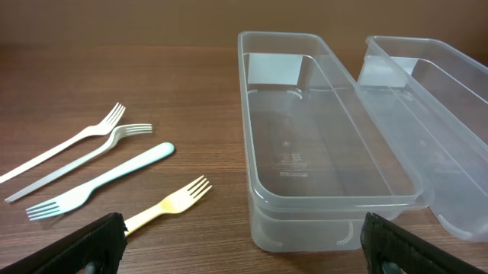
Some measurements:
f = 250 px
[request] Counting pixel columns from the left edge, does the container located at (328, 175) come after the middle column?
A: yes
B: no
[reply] A
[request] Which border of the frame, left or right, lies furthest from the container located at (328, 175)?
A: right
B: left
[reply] B
